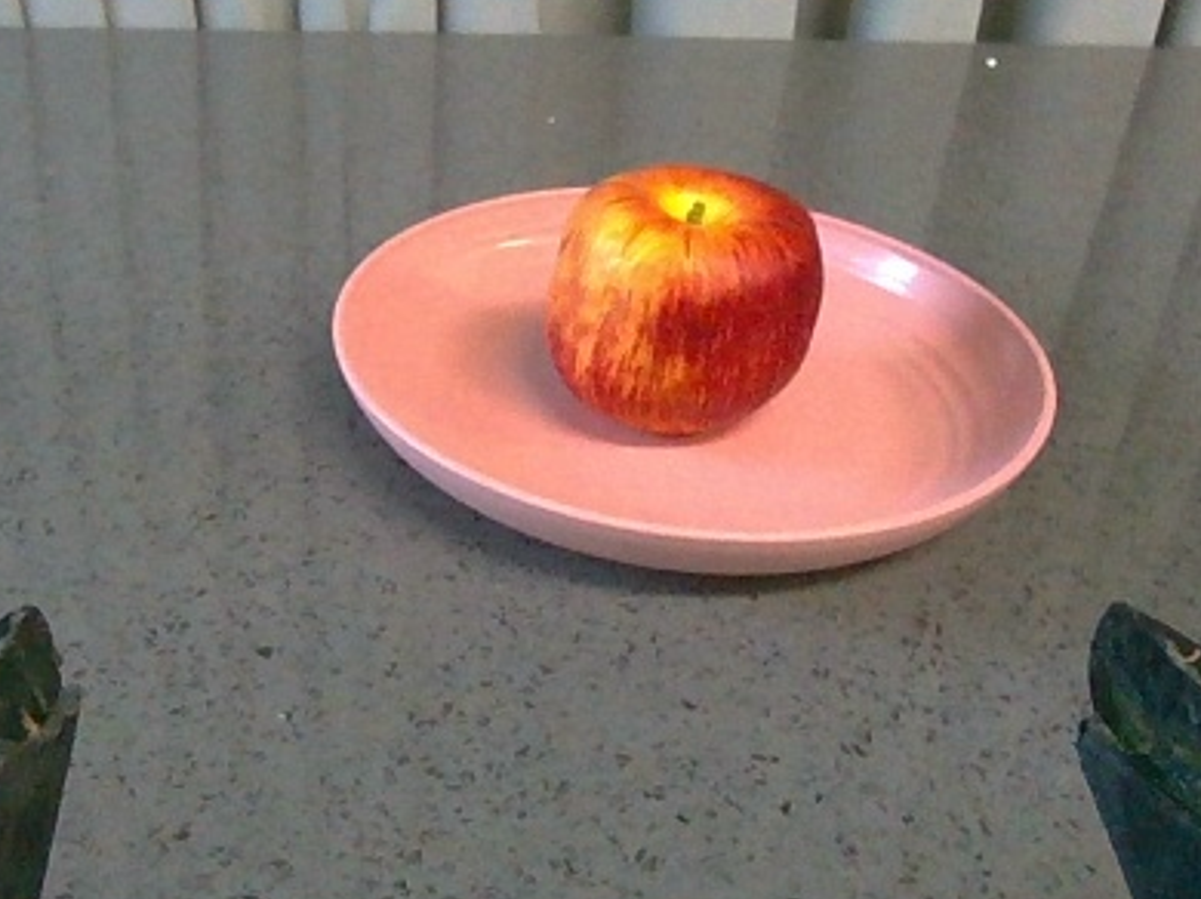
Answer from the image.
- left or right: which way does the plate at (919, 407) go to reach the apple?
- left
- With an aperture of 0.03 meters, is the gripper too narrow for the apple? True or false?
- true
